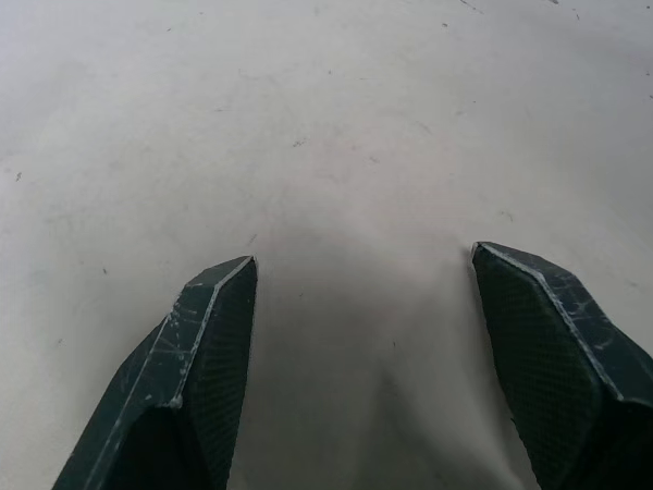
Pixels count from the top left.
(1) Which one is more in the foreground, point [164, 365] or point [444, 315]?
[A] point [164, 365] [B] point [444, 315]
Solution: [A]
(2) Check: point [396, 405] nearer than 20 centimeters to camera?
[A] No [B] Yes
Solution: [B]
(3) As seen in the photo, which lies farther from the camera: point [378, 212] or point [173, 360]?
[A] point [378, 212] [B] point [173, 360]
Solution: [A]
(4) depth from camera for point [202, 427]
[A] 3.2 centimeters [B] 4.5 centimeters [C] 6.4 centimeters [D] 2.3 centimeters
Solution: [C]
(5) From the camera, how far is point [29, 360]?
[A] 9.8 centimeters [B] 2.3 centimeters [C] 4.7 centimeters
Solution: [A]
